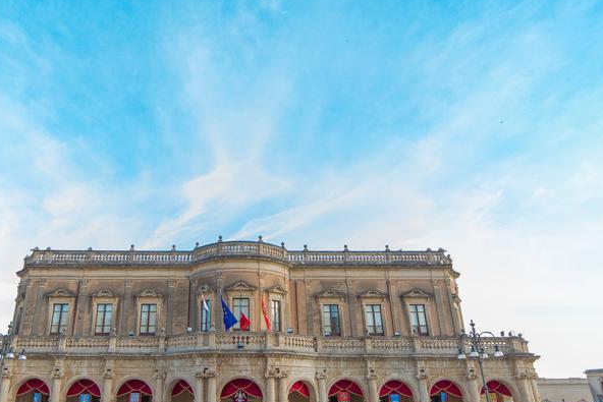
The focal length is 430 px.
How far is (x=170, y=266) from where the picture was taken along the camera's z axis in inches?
1303

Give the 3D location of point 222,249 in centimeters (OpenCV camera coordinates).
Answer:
(-620, 405, 3231)

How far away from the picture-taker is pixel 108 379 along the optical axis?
85.4ft

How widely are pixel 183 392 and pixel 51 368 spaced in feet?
30.5

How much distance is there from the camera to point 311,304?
3388cm

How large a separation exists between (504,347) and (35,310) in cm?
3466

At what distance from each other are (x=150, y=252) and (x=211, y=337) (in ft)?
37.3

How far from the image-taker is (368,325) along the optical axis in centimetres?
3399

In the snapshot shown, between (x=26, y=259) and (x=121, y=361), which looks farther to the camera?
(x=26, y=259)

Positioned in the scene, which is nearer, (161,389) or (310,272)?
(161,389)

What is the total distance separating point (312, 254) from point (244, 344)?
38.3 ft

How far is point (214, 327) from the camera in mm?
29866

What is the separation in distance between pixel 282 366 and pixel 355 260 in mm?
12700

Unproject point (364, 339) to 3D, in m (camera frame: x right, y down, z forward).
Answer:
(4.17, 9.80, 29.38)

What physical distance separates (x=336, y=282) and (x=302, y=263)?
3.22 meters

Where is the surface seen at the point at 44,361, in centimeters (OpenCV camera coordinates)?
(-1760, 1116, 2599)

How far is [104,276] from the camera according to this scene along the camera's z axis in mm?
32469

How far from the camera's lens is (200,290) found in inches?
1245

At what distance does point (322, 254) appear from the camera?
36134 millimetres

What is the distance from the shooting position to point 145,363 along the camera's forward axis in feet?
87.9
